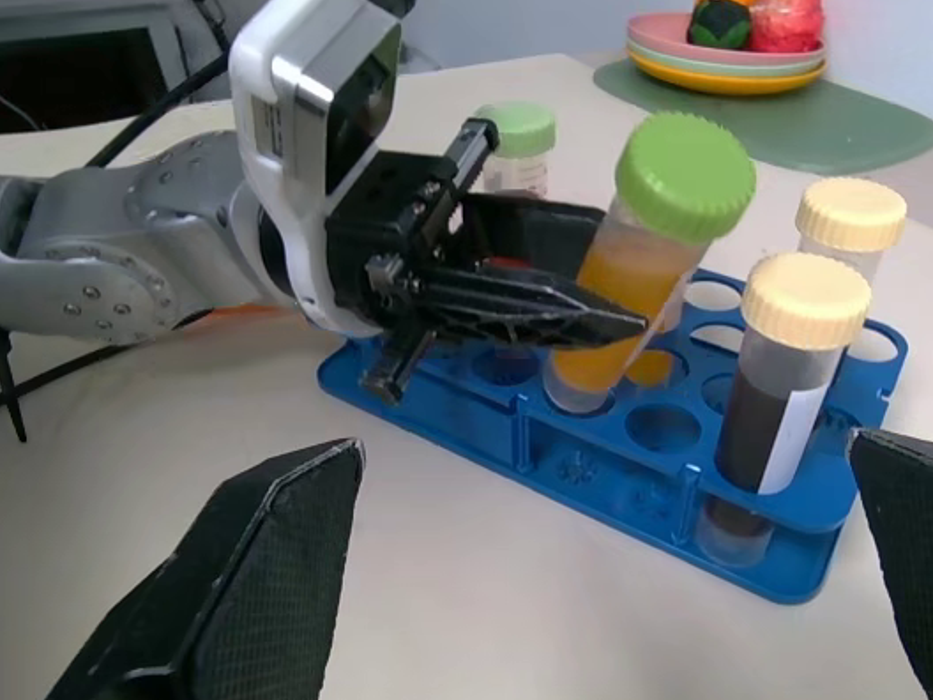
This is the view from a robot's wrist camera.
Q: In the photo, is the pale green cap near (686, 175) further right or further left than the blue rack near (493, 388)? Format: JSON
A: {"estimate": "right"}
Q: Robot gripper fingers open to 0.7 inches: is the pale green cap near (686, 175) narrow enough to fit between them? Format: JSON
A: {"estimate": false}
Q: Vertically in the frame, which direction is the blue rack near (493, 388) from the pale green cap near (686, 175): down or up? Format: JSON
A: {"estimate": "down"}
